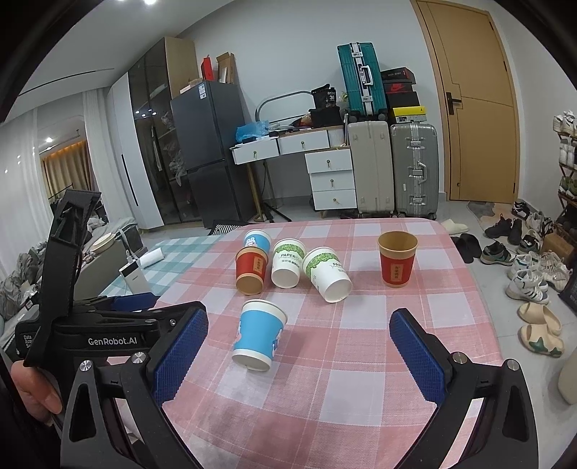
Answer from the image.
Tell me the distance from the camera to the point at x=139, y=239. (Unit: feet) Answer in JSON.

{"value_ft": 4.9}

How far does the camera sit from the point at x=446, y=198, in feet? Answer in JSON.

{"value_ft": 6.6}

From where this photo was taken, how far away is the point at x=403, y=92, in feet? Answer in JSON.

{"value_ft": 4.4}

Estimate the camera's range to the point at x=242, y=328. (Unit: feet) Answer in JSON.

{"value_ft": 0.9}

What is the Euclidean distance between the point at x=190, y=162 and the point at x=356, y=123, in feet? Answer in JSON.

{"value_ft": 5.4}

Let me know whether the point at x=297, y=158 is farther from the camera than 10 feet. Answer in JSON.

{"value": false}

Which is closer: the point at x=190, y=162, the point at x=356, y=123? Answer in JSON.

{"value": "point at x=356, y=123"}

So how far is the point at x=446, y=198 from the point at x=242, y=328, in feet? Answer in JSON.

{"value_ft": 8.3}

